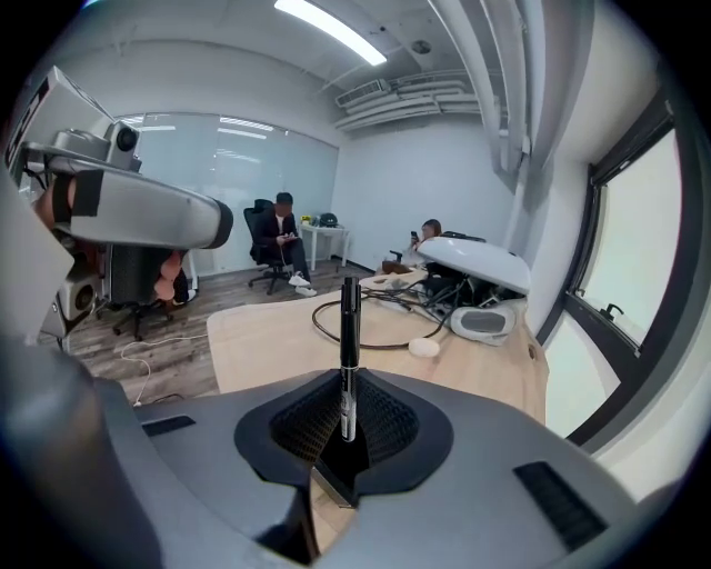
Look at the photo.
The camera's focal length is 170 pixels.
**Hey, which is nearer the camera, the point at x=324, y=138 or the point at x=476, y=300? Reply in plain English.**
It looks like the point at x=476, y=300 is nearer.

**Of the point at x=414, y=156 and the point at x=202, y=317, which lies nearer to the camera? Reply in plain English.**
The point at x=202, y=317, I think.

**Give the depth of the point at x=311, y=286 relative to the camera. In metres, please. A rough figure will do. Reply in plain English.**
The camera is 2.4 m from the point at x=311, y=286.

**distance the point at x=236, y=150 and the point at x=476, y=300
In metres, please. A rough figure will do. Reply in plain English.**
I'd say 3.2 m.

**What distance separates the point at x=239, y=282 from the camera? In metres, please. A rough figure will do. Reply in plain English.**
Roughly 2.1 m from the viewpoint.

